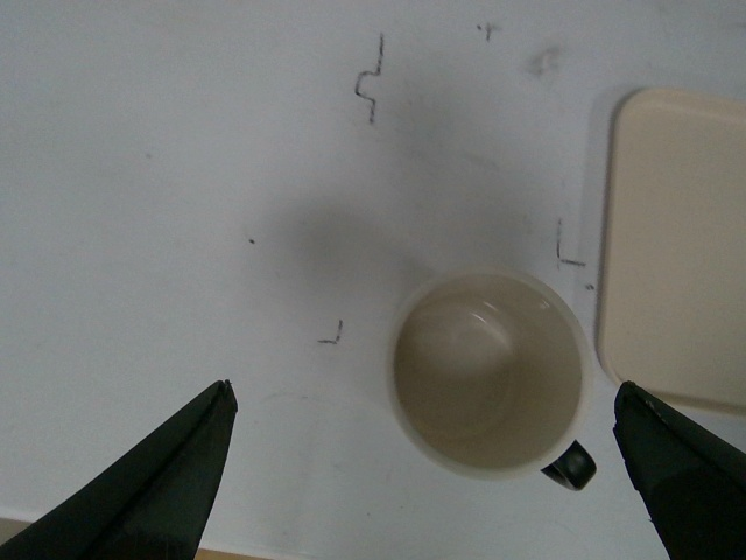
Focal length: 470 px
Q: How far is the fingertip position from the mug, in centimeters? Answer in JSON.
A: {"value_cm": 20}
